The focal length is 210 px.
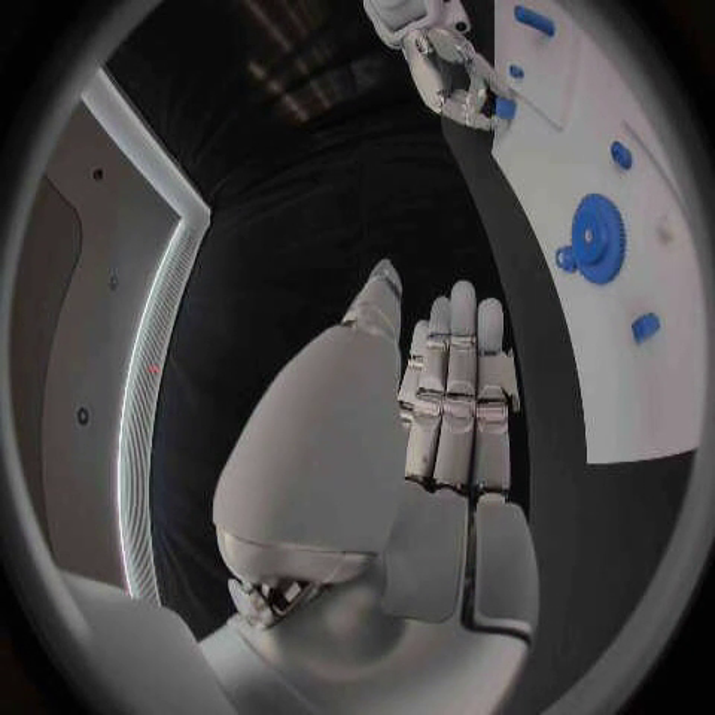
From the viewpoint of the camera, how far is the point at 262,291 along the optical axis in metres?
0.819

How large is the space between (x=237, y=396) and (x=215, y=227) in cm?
121.3

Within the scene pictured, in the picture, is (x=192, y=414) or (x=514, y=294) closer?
(x=514, y=294)

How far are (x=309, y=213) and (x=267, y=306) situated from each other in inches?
16.07

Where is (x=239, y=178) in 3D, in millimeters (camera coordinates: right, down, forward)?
(-855, -1015, 1060)

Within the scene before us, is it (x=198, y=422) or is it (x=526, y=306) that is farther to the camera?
(x=198, y=422)

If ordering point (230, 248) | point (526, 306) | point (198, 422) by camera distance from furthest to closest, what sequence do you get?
1. point (230, 248)
2. point (198, 422)
3. point (526, 306)

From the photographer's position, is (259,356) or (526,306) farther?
(259,356)

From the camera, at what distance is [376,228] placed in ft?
2.300

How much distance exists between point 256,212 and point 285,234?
38.2 centimetres

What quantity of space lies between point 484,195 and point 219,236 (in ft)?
4.990

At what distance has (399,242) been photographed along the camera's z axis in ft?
2.101

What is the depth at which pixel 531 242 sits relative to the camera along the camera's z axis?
210 mm

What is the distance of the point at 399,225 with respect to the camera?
0.657 meters

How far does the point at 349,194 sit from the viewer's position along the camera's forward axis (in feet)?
2.632

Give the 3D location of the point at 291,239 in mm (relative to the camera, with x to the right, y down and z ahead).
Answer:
(-325, -446, 853)

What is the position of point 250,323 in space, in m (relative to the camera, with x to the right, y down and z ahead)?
(-0.468, -0.121, 0.789)

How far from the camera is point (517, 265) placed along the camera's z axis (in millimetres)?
266

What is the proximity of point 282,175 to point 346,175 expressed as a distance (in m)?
0.528

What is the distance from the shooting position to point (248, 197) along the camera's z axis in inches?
44.13

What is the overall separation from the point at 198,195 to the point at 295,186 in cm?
91.0

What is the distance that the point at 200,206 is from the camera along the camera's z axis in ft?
3.643

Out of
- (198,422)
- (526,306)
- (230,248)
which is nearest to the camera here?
(526,306)
